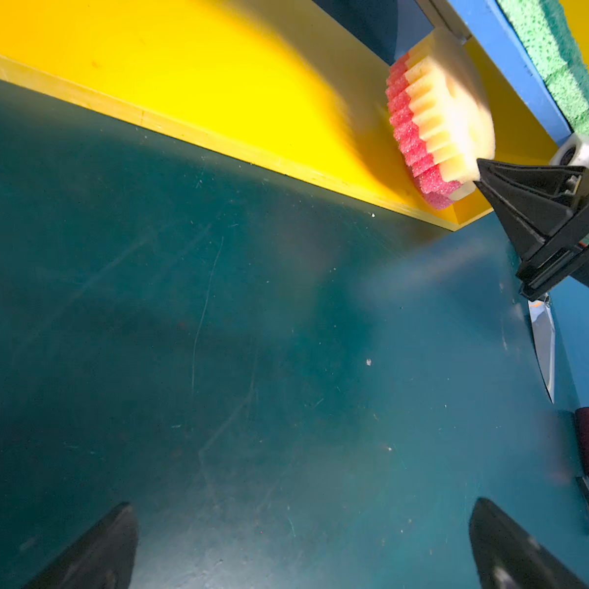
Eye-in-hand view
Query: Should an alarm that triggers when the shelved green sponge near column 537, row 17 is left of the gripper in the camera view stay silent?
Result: yes
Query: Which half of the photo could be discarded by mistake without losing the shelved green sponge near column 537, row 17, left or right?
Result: left
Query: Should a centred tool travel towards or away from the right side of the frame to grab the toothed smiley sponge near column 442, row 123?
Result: towards
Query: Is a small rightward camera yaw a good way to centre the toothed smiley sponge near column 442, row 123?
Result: yes
